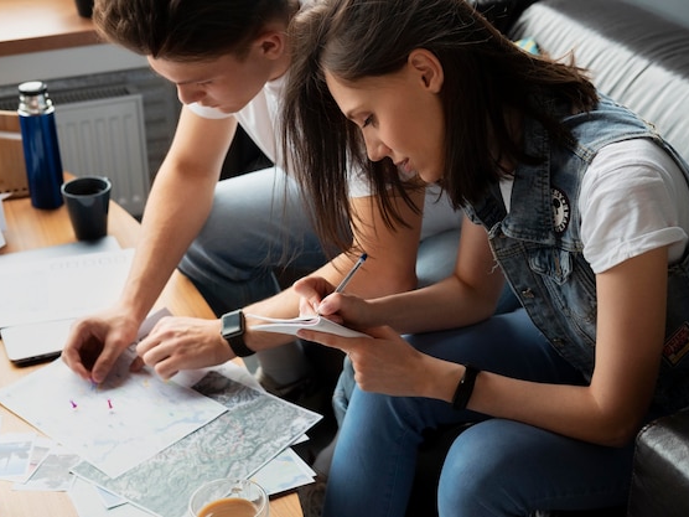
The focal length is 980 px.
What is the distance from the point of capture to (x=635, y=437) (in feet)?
4.06

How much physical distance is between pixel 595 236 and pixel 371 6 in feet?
1.25

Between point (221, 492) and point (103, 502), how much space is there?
0.54 ft

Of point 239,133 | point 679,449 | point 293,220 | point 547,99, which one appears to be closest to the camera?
point 679,449

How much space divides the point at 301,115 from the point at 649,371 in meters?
0.56

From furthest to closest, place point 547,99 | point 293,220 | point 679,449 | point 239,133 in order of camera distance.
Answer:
point 239,133, point 293,220, point 547,99, point 679,449

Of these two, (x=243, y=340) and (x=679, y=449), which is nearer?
(x=679, y=449)

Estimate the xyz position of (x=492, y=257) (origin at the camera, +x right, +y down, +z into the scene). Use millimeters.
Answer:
(223, -2, 1486)

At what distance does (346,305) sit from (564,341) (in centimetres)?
31

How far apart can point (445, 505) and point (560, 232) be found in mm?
384

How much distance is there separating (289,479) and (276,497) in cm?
3

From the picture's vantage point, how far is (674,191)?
1.14 metres

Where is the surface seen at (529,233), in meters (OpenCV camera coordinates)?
(0.24, -0.03, 1.29)

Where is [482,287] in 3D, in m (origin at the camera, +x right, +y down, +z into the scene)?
(0.21, 0.04, 1.49)

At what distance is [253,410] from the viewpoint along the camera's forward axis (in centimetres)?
130

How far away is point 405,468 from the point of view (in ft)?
4.62

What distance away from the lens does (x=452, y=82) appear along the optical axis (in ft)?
3.91

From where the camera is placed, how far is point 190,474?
3.89ft

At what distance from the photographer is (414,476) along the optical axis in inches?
60.2

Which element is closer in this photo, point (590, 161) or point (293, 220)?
point (590, 161)

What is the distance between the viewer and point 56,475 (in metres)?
1.19

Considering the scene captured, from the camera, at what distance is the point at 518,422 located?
4.19ft

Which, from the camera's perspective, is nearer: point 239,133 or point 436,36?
point 436,36
